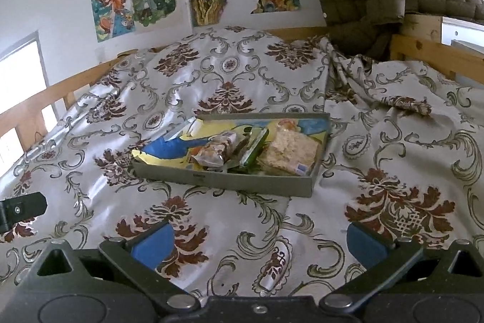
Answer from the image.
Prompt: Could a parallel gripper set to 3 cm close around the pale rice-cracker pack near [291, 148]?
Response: No.

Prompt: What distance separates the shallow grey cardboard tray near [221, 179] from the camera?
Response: ~42.5 cm.

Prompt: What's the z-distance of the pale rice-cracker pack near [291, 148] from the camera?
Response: ~42.4 cm.

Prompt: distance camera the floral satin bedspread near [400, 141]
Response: ~42.4 cm.

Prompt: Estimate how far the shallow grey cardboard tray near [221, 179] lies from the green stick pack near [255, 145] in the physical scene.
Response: ~8.2 cm.

